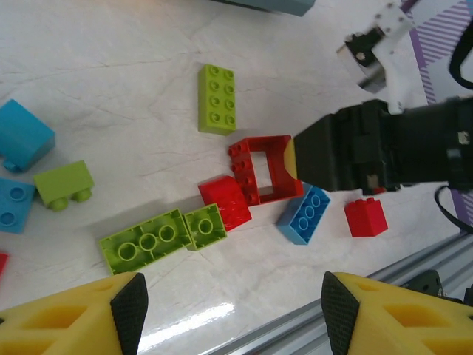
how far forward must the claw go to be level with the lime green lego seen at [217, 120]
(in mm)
The lime green lego seen at [217, 120]: 197 mm.

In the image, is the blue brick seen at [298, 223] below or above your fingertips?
In the image, the blue brick seen at [298, 223] is above the fingertips.

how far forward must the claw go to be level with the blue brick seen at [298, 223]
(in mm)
The blue brick seen at [298, 223]: 178 mm.

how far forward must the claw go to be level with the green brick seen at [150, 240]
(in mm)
The green brick seen at [150, 240]: 111 mm.

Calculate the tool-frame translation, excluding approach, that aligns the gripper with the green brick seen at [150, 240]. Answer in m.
Move 0.063 m left and 0.068 m down.

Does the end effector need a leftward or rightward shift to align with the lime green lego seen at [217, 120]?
Left, I think.

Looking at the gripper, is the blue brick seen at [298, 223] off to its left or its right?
That's right.

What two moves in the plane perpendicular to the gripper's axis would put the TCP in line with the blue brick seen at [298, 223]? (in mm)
Move 67 mm right and 99 mm down.

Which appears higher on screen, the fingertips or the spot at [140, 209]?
In the image, the spot at [140, 209] appears higher than the fingertips.

